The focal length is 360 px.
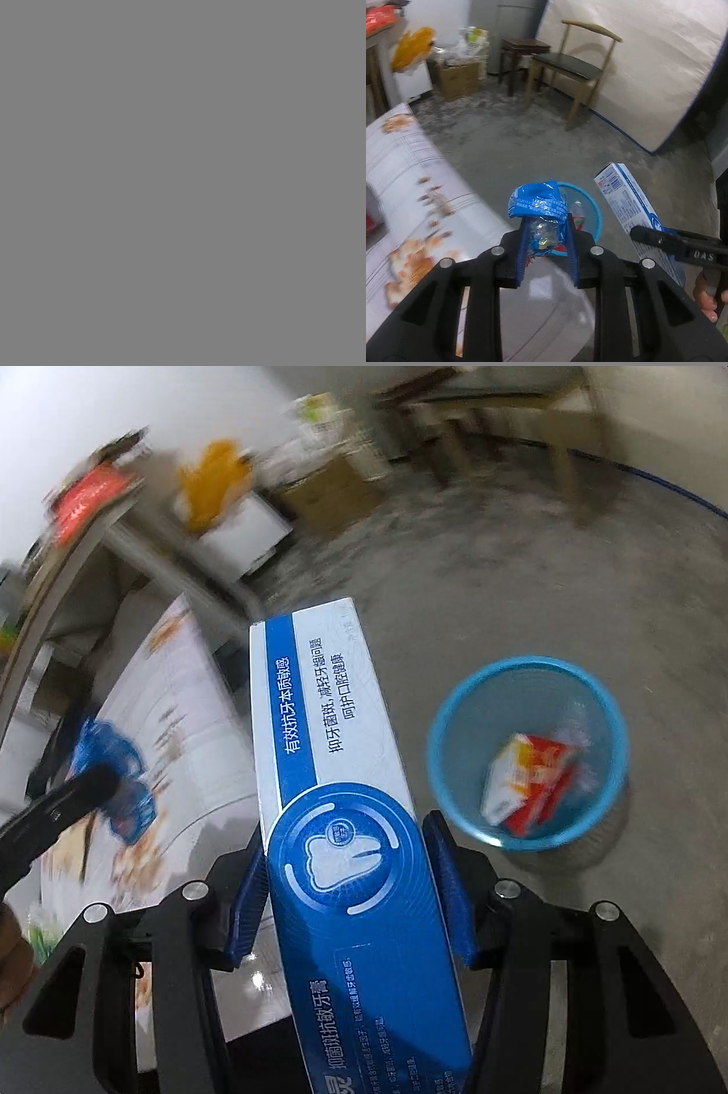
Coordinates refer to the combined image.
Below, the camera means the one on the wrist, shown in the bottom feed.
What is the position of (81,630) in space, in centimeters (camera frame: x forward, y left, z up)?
(133.3, 143.8, 51.9)

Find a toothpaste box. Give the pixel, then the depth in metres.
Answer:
[336,770], 0.104 metres

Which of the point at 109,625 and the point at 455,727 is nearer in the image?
the point at 455,727

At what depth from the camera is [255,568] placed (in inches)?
55.78

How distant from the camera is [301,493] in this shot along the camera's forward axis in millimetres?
1084

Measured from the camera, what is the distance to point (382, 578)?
1002 millimetres

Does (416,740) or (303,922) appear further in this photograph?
(416,740)

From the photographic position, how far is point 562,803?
0.392 meters

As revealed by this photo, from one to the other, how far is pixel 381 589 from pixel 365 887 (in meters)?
1.005

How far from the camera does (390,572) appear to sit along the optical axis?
0.995 meters

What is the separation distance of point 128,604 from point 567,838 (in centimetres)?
150.3

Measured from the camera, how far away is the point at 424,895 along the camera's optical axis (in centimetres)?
8.4

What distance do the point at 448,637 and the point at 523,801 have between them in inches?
18.48

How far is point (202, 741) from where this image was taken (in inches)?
11.42

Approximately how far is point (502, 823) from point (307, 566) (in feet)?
3.945

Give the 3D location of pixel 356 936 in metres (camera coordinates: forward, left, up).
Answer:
(0.079, 0.001, -0.052)

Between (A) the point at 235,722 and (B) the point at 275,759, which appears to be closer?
(B) the point at 275,759

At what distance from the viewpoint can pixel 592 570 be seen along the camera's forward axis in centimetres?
64.3
